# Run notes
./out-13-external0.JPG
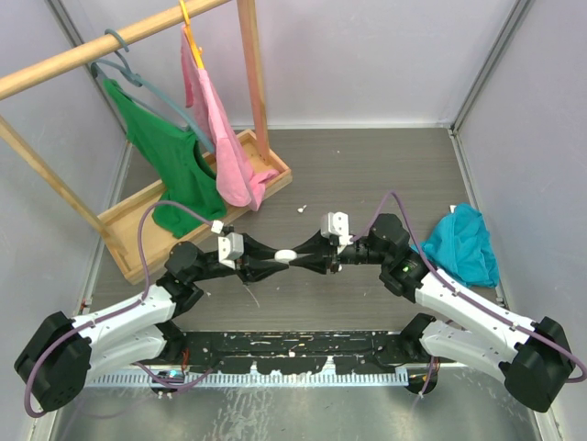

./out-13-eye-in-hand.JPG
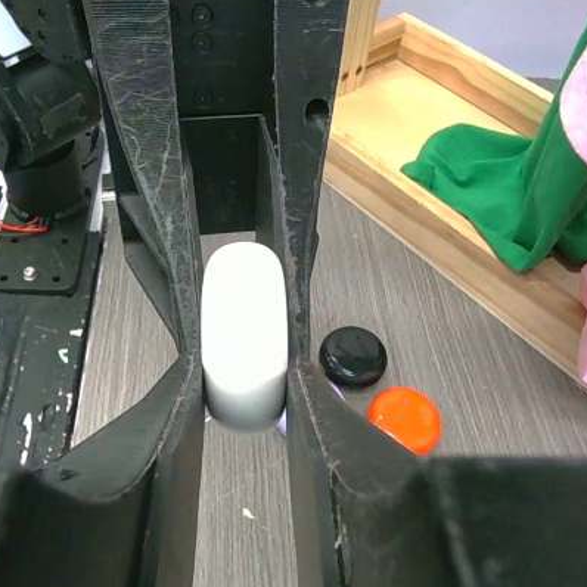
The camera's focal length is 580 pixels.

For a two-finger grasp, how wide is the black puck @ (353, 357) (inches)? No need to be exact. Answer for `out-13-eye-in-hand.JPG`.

2 in or so.

